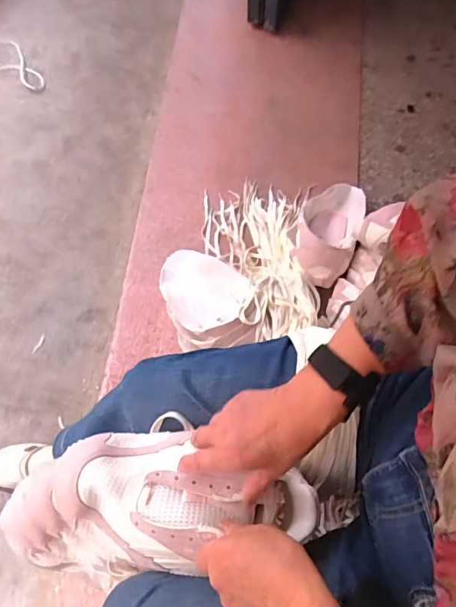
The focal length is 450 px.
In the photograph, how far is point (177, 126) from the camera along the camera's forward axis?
4.105ft

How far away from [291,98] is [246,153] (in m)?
0.238

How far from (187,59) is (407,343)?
1202 mm

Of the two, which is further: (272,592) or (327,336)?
(327,336)

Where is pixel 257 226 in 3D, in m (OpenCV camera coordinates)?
(0.084, -0.163, 1.096)

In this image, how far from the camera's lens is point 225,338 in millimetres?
832

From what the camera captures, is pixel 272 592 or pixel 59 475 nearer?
pixel 272 592

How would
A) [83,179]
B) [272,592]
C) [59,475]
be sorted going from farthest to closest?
[83,179], [59,475], [272,592]

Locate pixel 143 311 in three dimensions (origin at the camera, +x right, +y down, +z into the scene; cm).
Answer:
(-16.6, 3.1, 101.9)

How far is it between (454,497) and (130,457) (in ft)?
1.015

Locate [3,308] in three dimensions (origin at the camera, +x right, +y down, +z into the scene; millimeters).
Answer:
(-456, 30, 1054)

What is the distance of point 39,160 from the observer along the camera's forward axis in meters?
1.246

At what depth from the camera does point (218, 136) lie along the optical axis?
123.3 centimetres

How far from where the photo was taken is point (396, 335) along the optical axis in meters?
0.327

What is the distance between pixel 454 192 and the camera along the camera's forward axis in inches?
12.79

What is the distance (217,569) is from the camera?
0.329m

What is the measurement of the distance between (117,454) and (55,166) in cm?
96.9

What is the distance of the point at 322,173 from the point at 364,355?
0.933 metres

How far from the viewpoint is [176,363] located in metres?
0.502

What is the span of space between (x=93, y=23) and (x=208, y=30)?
1.122 feet

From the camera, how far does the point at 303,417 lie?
35.2 centimetres

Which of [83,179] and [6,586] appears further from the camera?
[83,179]

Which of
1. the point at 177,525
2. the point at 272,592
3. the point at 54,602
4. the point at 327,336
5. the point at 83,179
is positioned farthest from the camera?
the point at 83,179
